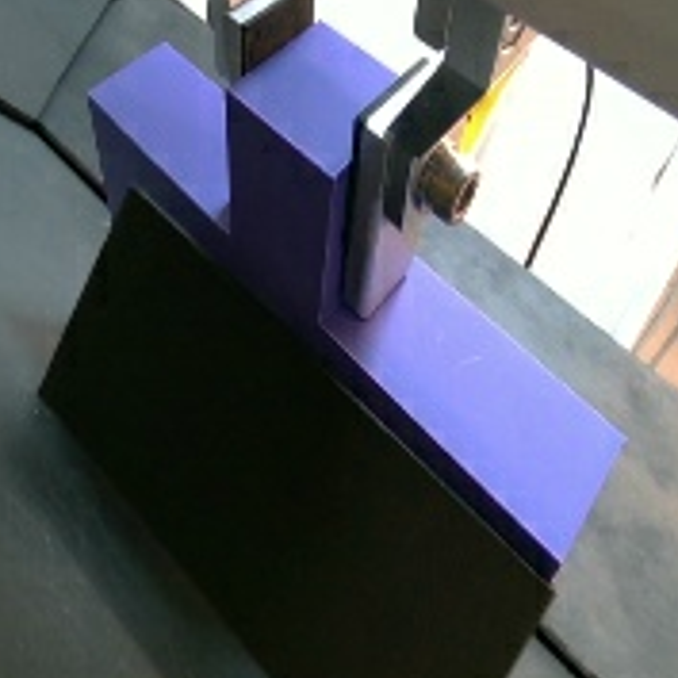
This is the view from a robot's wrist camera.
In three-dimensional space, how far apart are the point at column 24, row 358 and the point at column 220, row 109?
77 mm.
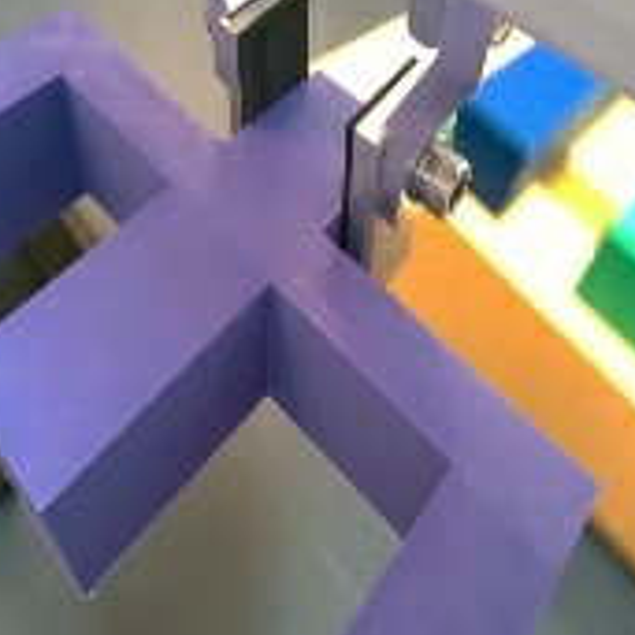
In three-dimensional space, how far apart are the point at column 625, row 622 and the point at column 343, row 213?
180 mm.
